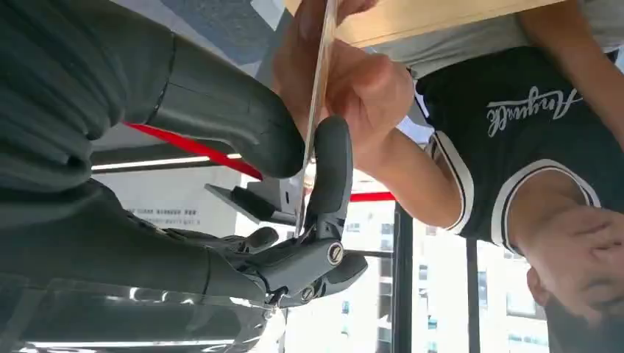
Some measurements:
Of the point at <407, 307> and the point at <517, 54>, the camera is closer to the point at <517, 54>.
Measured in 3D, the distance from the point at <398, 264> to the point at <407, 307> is thirty-eight centimetres.
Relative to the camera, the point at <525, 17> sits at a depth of sixty-one centimetres.
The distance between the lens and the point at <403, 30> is fifty-one centimetres.
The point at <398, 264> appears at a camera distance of two hundred ninety-eight centimetres.
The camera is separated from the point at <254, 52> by one hundred ninety-three centimetres.
